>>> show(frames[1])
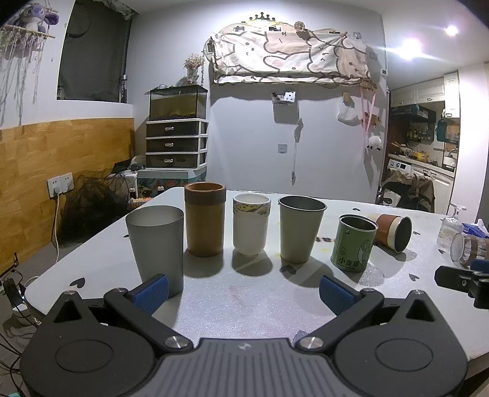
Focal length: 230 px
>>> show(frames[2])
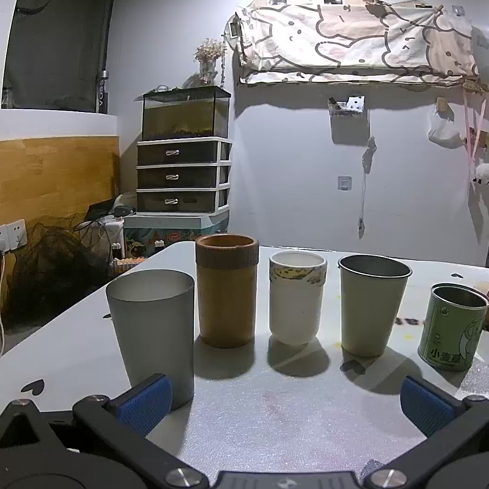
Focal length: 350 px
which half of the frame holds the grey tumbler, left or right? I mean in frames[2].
left
